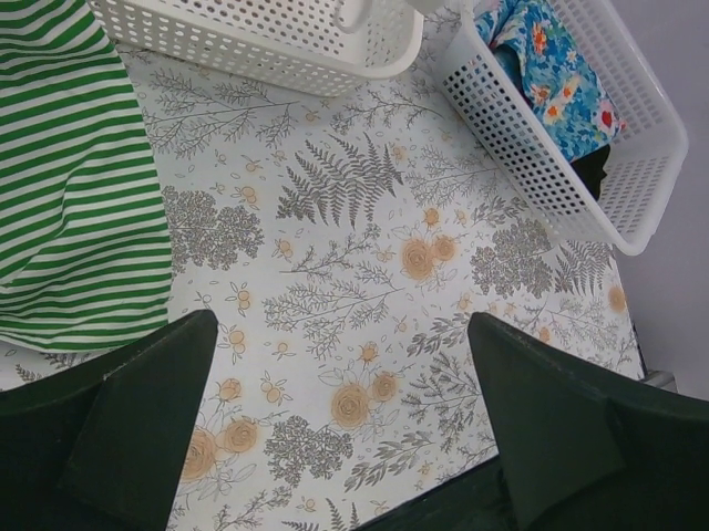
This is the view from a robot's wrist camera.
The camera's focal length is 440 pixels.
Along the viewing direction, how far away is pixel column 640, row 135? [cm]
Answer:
61.8
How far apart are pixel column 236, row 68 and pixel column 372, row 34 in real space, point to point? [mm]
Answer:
164
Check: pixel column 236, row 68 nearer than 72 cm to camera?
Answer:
Yes.
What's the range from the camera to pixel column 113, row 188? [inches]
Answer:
11.5
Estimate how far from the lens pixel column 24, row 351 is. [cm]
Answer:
30.4
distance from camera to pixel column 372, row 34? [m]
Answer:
0.464
